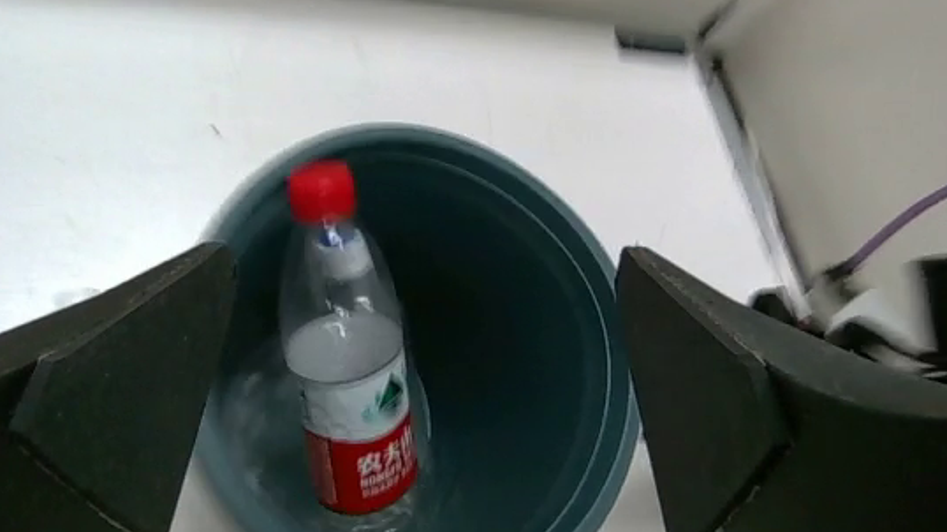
**Would the horizontal pixel coordinate of the centre be larger than that of the red cap located at (321, 185)?**
yes

**If you crop this photo from the top edge downward, is the labelled bottle located at (340, 309) the last of the two to be cut away, compared with the red cap located at (321, 185)?**
yes

**Where should a robot be, right or left of the red cap located at (321, 185), to push it away from the side edge of the picture it's nearest?**
left

**Scanning the gripper right-to-left across the camera view, does it line up with the labelled bottle located at (340, 309) after or before crossing where it is now?**
after

